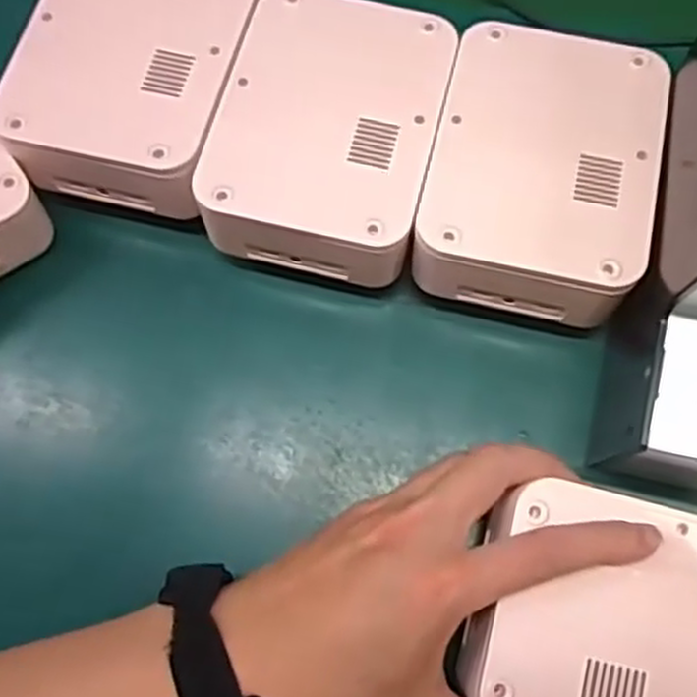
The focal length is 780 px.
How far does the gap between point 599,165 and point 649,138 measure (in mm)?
27

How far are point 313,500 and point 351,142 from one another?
0.165 meters

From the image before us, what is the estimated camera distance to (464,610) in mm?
281

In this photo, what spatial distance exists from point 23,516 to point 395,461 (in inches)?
7.23

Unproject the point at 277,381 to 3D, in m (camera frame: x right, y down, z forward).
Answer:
(-0.035, 0.017, 0.383)

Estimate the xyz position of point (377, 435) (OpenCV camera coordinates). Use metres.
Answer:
(0.014, 0.042, 0.371)

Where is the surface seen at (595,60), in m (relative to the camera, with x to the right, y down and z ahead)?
(0.114, -0.133, 0.361)

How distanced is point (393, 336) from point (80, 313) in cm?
15.6

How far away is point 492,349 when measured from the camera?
0.388 meters

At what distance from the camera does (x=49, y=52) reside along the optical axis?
363 mm

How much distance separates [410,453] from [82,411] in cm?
16.1

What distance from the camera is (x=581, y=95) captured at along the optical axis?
1.166ft

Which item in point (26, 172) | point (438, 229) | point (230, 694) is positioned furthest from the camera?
point (26, 172)

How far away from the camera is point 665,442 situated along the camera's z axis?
0.939ft

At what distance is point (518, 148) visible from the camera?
0.345 m

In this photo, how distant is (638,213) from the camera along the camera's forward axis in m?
0.329

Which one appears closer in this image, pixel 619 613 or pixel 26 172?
pixel 619 613

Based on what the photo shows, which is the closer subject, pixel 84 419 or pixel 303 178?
pixel 303 178

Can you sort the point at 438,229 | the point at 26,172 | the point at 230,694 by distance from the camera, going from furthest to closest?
the point at 26,172, the point at 438,229, the point at 230,694

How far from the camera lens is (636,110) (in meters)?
0.351

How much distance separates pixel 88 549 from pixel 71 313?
11.5 cm

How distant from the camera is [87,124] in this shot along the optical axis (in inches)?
13.69
